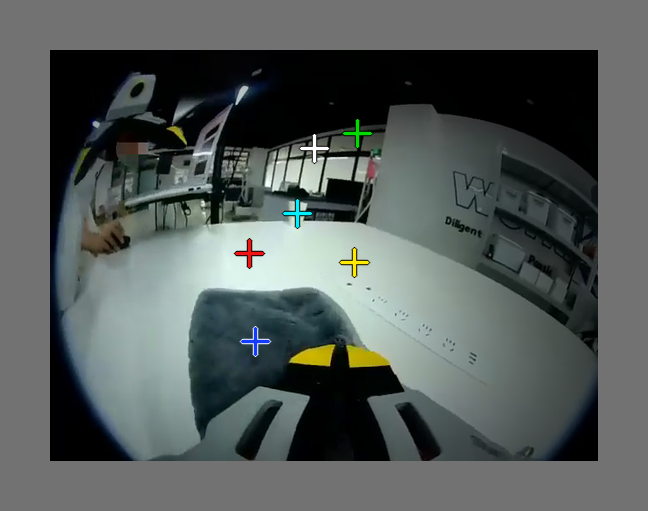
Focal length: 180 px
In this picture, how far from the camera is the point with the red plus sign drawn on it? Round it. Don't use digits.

Thirty-five centimetres

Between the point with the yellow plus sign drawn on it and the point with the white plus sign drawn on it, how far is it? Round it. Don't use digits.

Four hundred ninety-five centimetres

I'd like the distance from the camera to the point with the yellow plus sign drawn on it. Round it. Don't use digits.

Forty-two centimetres

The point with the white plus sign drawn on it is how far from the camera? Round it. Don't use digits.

Four hundred twenty centimetres

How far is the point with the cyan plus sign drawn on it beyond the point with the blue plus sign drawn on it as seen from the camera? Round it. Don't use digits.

Forty-eight centimetres

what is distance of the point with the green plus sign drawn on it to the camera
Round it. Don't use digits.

Three hundred seventeen centimetres

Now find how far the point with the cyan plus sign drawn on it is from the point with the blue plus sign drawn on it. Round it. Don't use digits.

Fifty-five centimetres

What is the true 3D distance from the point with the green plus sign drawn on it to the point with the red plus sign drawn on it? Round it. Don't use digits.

Four hundred three centimetres

